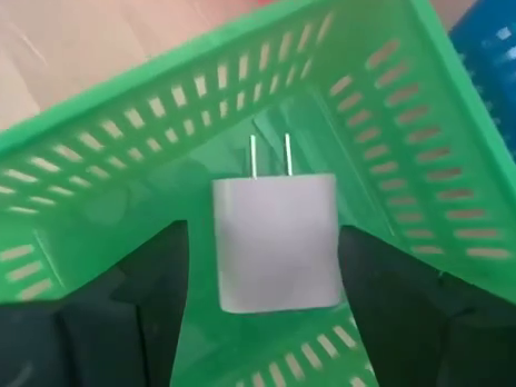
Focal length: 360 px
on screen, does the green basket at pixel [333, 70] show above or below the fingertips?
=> Above
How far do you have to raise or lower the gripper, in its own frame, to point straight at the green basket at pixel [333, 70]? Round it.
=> 5 cm up
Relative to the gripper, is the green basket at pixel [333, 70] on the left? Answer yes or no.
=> No
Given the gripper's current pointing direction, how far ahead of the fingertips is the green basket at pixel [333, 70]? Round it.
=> 5 cm
